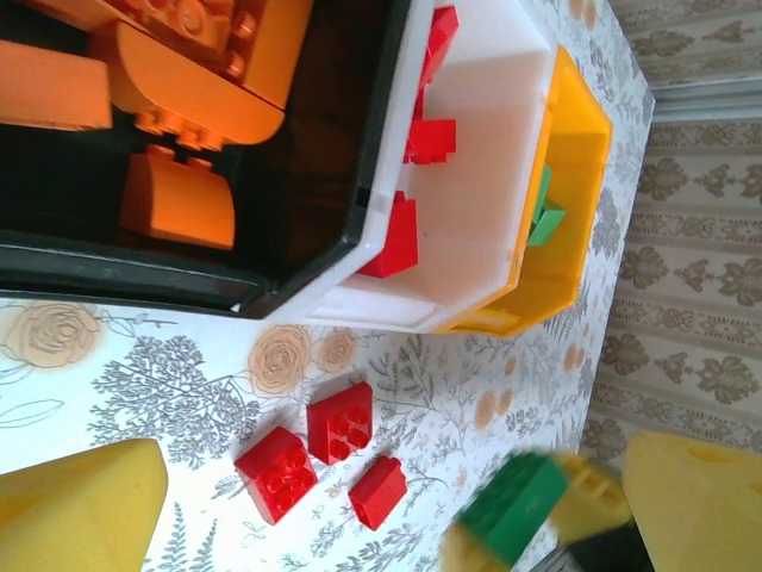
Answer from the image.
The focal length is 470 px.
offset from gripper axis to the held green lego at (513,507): right 2.4 in, then down 4.8 in
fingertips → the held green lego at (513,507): 6.4 in
